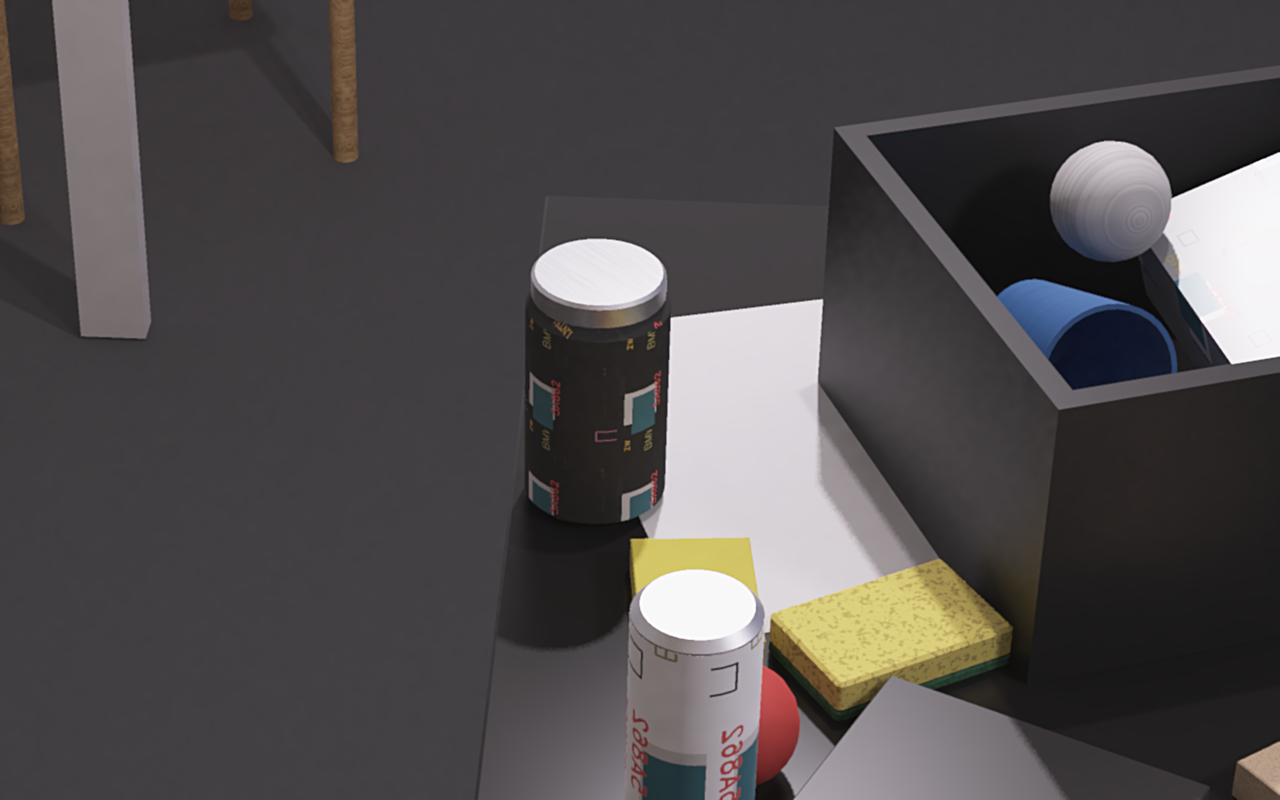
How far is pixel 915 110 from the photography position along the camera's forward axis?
143.83 inches

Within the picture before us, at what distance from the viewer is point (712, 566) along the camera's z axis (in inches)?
65.80

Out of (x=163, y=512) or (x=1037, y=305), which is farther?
(x=163, y=512)

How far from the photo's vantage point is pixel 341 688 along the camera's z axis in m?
2.73

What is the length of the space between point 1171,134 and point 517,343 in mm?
1447

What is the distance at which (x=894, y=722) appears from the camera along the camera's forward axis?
1.56 m

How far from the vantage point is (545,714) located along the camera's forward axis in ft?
5.24

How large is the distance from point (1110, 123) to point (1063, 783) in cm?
45.3

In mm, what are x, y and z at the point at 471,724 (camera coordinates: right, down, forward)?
(-144, 277, 2695)

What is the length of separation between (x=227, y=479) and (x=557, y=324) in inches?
54.09

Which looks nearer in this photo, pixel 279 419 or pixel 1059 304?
pixel 1059 304

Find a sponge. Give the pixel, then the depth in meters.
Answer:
(889, 637), 1.616 meters

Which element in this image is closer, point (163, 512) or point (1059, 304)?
point (1059, 304)

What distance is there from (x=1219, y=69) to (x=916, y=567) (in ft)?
7.27

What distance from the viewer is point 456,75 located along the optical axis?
12.135 feet

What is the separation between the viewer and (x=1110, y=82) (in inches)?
146.63

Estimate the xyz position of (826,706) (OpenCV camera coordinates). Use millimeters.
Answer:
(95, 156, 1601)

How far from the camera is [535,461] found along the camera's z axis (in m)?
1.73
